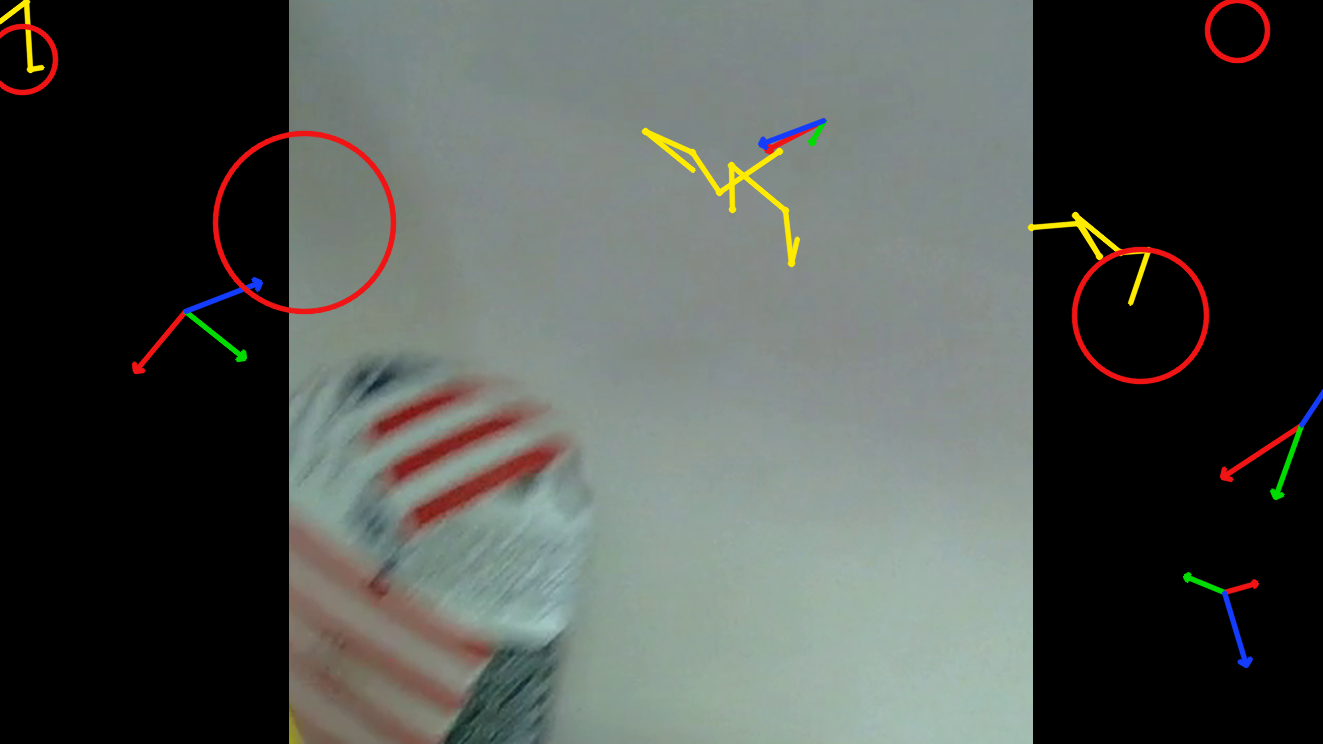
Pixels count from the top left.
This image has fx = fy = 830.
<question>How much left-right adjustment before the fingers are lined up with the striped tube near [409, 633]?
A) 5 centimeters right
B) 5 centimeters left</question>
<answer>B</answer>
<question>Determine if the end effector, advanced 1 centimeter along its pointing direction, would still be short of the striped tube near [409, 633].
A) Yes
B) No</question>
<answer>A</answer>
